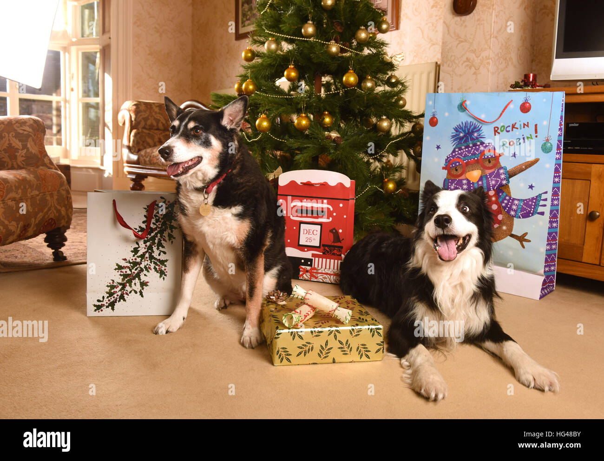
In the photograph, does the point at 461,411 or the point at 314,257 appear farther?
the point at 314,257

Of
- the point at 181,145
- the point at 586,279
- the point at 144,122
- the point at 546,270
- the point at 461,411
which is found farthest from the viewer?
the point at 144,122

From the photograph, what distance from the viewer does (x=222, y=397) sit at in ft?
4.53

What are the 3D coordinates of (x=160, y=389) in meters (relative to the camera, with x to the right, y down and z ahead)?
(-0.45, 0.51, 1.42)

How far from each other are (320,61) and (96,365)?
215 centimetres

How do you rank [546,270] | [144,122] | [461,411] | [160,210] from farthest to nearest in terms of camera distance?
1. [144,122]
2. [546,270]
3. [160,210]
4. [461,411]

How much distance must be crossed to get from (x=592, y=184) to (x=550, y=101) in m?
0.54

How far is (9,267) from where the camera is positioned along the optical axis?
8.82ft

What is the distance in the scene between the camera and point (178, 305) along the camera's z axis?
1.95 meters

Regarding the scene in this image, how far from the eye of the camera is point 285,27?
2.76 metres

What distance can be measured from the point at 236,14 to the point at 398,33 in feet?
9.89

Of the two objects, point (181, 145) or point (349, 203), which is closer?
point (181, 145)

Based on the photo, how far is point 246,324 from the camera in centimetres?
184

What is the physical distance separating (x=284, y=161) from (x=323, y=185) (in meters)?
0.62

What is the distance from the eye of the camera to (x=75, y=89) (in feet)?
21.9

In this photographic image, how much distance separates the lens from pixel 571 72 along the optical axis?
275 cm

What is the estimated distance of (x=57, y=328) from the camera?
1880mm

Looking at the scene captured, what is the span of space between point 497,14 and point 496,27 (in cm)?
9

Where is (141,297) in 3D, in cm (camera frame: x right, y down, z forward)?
(-74, 31, 205)

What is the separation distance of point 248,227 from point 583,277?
83.0 inches

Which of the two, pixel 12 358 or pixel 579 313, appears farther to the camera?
pixel 579 313

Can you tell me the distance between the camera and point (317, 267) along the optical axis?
106 inches

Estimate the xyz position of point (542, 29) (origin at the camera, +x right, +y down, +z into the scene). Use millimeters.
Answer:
(1763, -1471, 3268)
